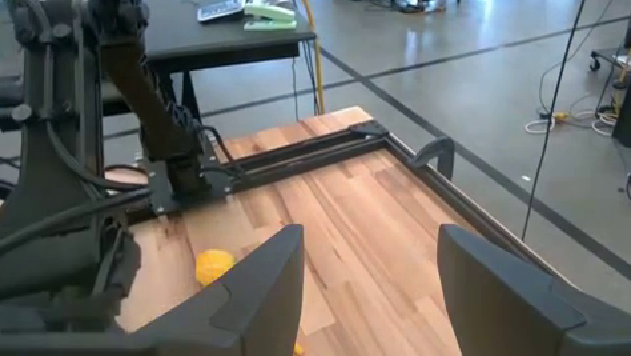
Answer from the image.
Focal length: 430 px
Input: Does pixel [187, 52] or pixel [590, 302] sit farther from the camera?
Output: pixel [187, 52]
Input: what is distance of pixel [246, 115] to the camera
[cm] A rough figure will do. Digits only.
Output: 278
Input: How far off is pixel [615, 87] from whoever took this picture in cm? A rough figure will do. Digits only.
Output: 253
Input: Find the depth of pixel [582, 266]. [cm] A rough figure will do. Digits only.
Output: 162
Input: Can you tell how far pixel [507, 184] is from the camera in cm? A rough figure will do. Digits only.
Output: 206
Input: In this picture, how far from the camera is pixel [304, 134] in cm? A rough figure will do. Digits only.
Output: 88
